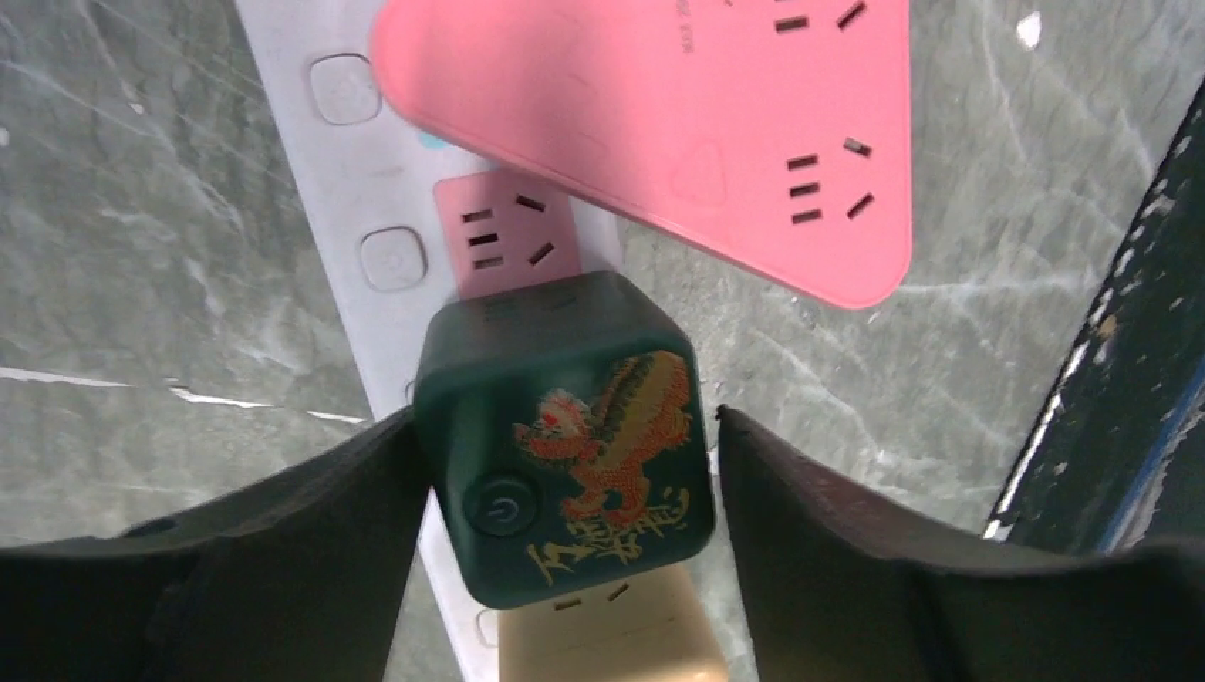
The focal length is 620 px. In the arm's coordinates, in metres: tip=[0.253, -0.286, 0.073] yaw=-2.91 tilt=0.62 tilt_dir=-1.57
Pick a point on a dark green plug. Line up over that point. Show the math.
Dark green plug: at (559, 415)
Going straight down, the gripper lands at: (575, 416)
Gap right in the image ~ -0.006 m
Gap up in the image ~ 0.013 m
Image right, in the arm's axes = (cos(yaw), sin(yaw)) = (cos(-2.91), sin(-2.91)) = (-0.973, -0.230)
Image up, in the arm's axes = (-sin(yaw), cos(yaw)) = (0.230, -0.973)
Move = gap right * image right + gap up * image up = -0.006 * (-0.973, -0.230) + 0.013 * (0.230, -0.973) = (0.009, -0.011) m
Target = tip + move = (0.253, -0.286) + (0.009, -0.011) = (0.262, -0.297) m
Distance to move = sqrt(0.009**2 + (-0.011)**2) = 0.014 m
Lined up to begin with (within 0.02 m)? 0.014 < 0.02, so yes
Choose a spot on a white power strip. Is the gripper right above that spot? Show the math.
White power strip: at (370, 166)
Going straight down, the gripper lands at: (575, 416)
Gap right in the image ~ -0.048 m
Gap up in the image ~ 0.058 m
Image right, in the arm's axes = (cos(yaw), sin(yaw)) = (cos(-2.91), sin(-2.91)) = (-0.973, -0.230)
Image up, in the arm's axes = (-sin(yaw), cos(yaw)) = (0.230, -0.973)
Move = gap right * image right + gap up * image up = -0.048 * (-0.973, -0.230) + 0.058 * (0.230, -0.973) = (0.060, -0.045) m
Target = tip + move = (0.253, -0.286) + (0.060, -0.045) = (0.313, -0.331) m
Distance to move = sqrt(0.060**2 + (-0.045)**2) = 0.075 m
Lined up (within 0.02 m)? 0.075 >= 0.02, so no
